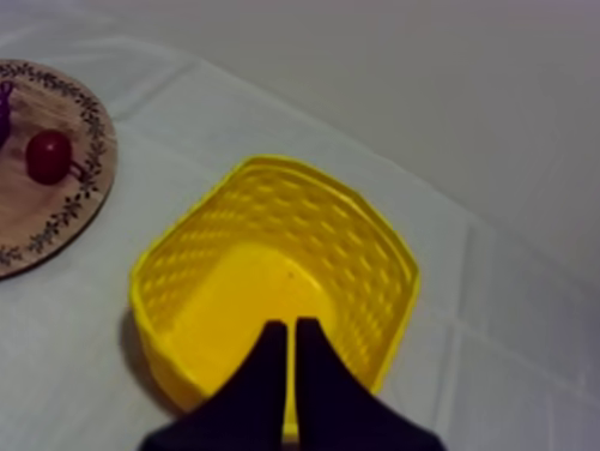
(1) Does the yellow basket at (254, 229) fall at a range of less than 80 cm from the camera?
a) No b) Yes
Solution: b) Yes
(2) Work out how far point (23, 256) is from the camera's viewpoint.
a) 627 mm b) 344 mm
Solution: b) 344 mm
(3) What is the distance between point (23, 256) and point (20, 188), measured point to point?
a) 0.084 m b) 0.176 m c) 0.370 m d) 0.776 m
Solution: a) 0.084 m
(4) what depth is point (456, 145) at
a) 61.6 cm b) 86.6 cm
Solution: a) 61.6 cm
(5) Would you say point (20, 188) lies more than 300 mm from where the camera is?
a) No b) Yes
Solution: b) Yes
